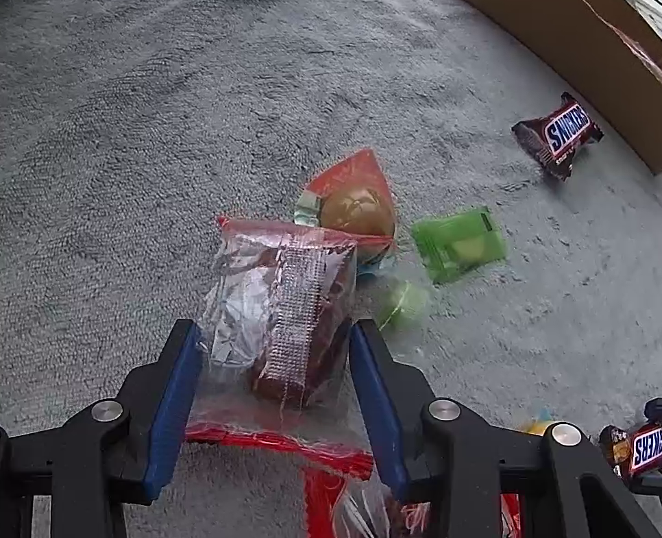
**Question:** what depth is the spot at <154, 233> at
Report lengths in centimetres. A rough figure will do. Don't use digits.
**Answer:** thirteen centimetres

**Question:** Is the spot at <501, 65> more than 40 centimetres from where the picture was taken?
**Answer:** no

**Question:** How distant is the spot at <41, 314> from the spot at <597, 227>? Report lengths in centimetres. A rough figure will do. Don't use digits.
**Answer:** twenty-seven centimetres

